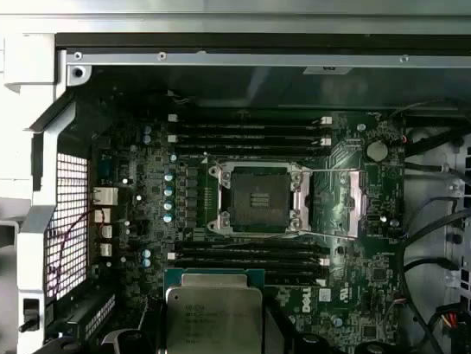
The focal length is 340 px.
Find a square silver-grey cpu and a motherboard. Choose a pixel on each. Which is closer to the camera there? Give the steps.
Square silver-grey cpu: at (213, 315), depth ≈ 15.2 cm
Motherboard: at (290, 194), depth ≈ 34.2 cm
Compare the depths: 15.2 < 34.2
Closer to the camera: square silver-grey cpu
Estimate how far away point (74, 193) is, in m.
0.28
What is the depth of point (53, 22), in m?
0.37
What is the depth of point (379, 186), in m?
0.34
